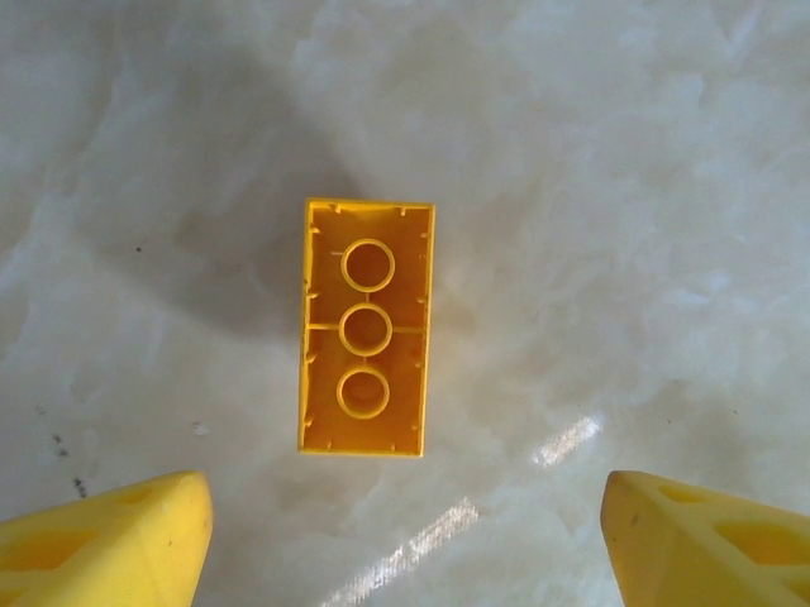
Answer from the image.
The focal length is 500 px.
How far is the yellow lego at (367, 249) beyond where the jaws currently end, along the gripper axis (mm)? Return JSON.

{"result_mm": 51}

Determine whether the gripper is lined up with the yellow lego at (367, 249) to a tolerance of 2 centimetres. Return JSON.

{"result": false}

